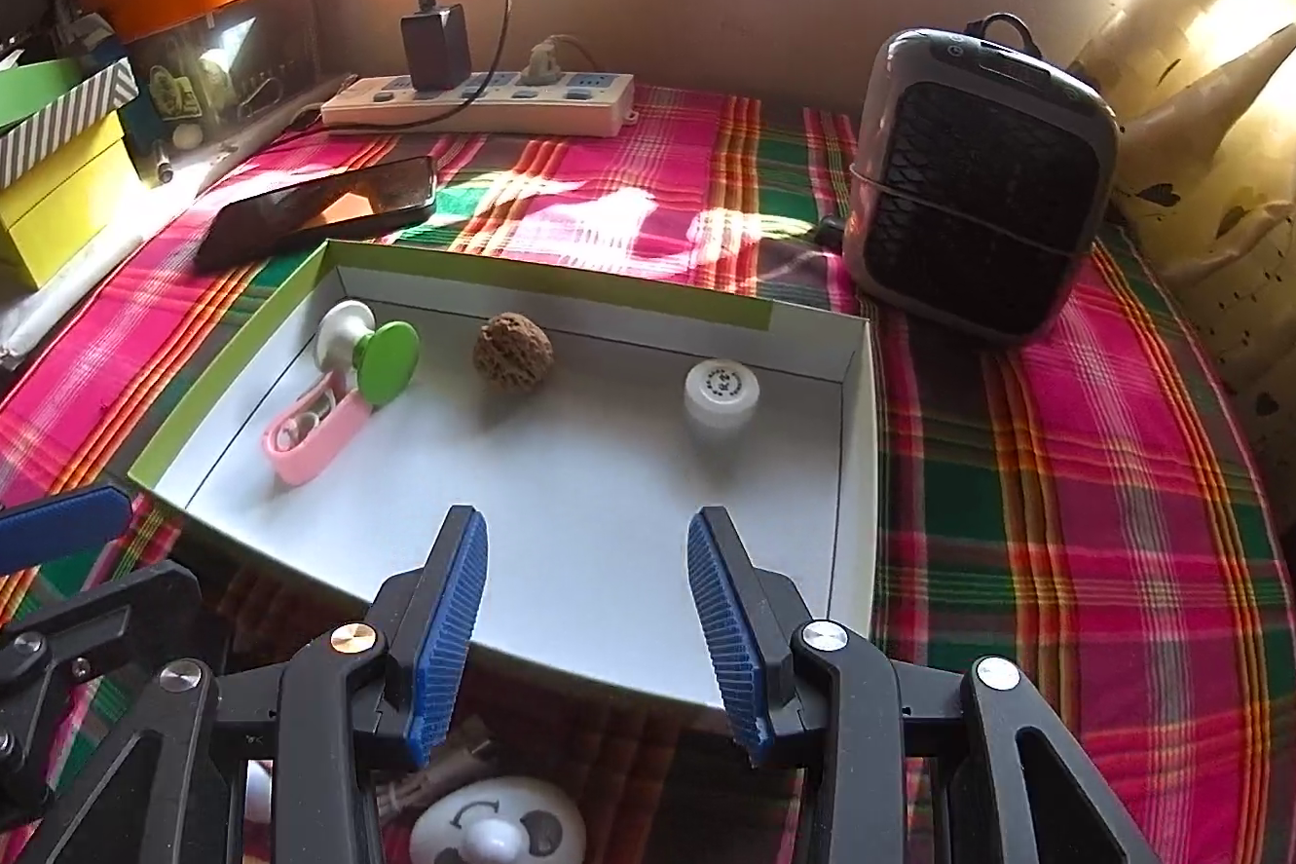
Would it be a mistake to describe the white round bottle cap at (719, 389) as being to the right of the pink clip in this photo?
no
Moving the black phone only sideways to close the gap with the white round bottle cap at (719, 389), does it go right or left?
right
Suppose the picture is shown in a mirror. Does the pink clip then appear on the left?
no
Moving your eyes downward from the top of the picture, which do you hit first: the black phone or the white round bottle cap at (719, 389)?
the black phone
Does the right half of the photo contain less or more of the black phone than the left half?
less
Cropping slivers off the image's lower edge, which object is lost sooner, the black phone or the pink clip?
the pink clip
